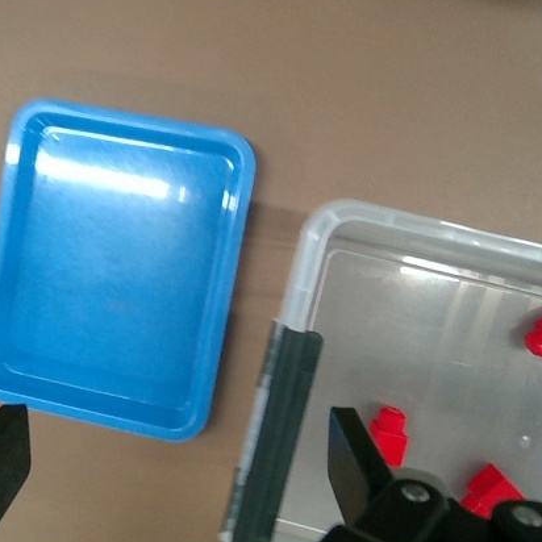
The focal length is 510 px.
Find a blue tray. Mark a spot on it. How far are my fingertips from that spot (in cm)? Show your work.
Where the fingertips would meet: pixel (178, 436), depth ≈ 16.4 cm
Blue tray: pixel (113, 278), depth ≈ 56.9 cm
Forward = object depth − fingertip depth = 56.9 − 16.4 = 40.5 cm
Right of the fingertips ≈ -9.8 cm
Down from the fingertips ≈ -2.4 cm
Total distance = √(forward² + right² + down²) = √(40.5² + (-9.8)² + (-2.4)²) = 41.7 cm
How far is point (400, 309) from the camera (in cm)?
54.0
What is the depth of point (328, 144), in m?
0.543
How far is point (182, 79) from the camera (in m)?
0.553
